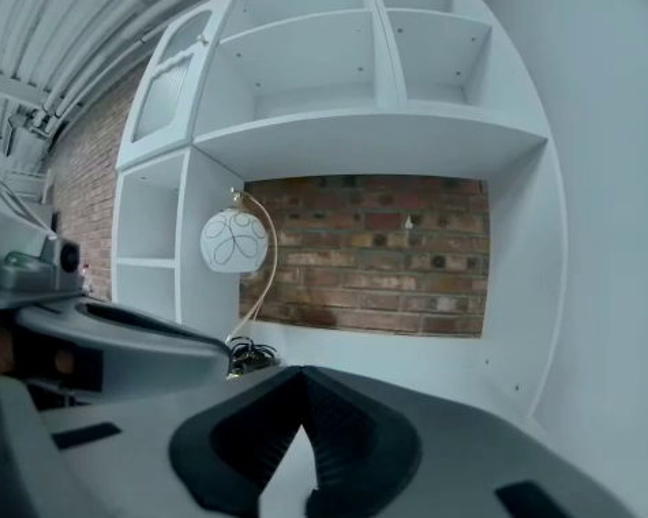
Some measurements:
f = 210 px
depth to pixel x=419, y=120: 28.6 cm
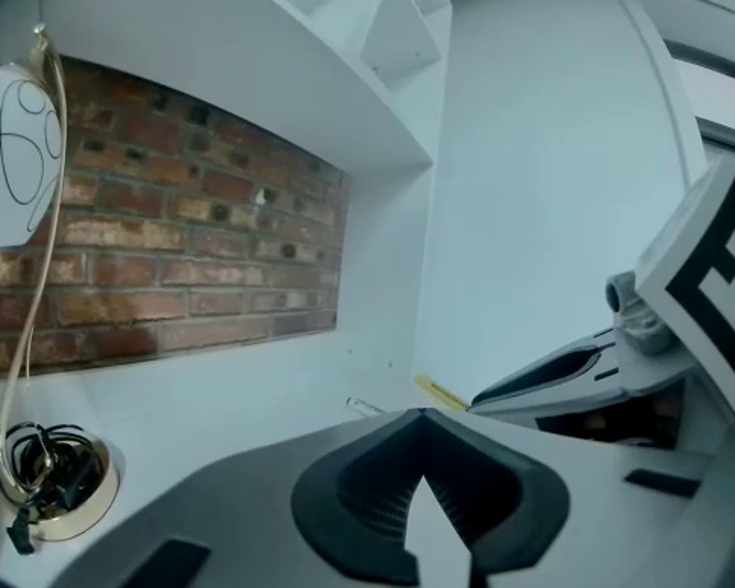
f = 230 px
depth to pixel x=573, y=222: 30.8 cm
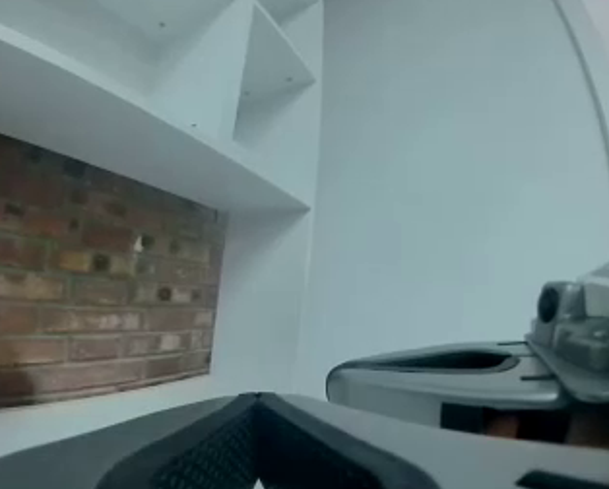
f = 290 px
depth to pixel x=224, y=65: 40.7 cm
